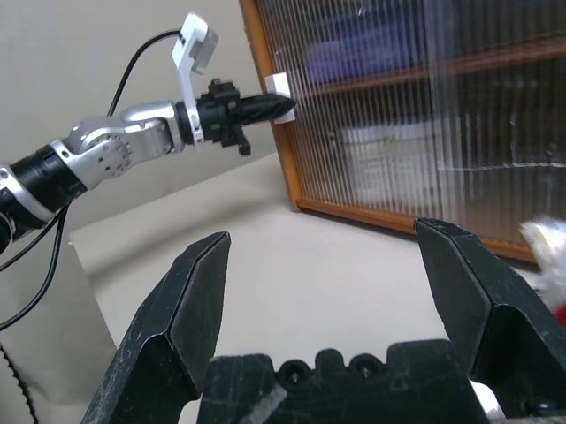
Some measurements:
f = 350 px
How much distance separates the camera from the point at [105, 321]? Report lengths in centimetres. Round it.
Depth: 31 cm.
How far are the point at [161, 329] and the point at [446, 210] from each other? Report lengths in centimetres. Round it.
It's about 31 cm.
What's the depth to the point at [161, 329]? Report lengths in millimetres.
It's roughly 65 mm from the lens.
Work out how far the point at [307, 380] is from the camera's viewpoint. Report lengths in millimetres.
Depth: 59 mm.
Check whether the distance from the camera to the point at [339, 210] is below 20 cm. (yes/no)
no
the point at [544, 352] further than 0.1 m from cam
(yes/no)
no
